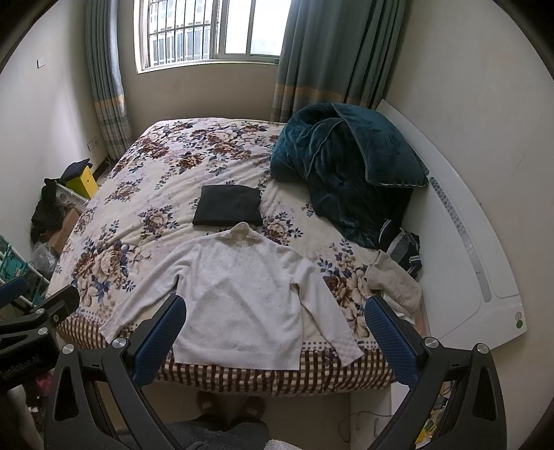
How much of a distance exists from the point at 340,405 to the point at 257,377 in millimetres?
1094

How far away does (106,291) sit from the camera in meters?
0.980

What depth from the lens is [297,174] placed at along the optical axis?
1744 millimetres

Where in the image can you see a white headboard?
(464, 242)

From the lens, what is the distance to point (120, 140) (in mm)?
2382

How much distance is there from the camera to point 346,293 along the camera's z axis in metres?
1.283

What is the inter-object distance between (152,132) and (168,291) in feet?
6.964

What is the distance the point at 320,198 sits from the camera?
5.302 feet

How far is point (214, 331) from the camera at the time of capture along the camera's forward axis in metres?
1.010

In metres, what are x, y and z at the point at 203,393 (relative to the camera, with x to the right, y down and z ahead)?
(-0.605, 1.283, 1.255)

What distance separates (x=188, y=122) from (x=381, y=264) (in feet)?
8.699

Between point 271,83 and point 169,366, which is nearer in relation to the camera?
point 169,366

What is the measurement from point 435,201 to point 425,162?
1.256 feet

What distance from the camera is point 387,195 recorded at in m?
1.591

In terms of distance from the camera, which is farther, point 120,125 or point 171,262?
point 120,125

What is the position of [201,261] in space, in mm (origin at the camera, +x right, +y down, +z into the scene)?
(-481, 173, 1248)

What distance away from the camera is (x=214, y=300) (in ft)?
3.669

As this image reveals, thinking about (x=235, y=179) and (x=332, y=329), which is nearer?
(x=332, y=329)
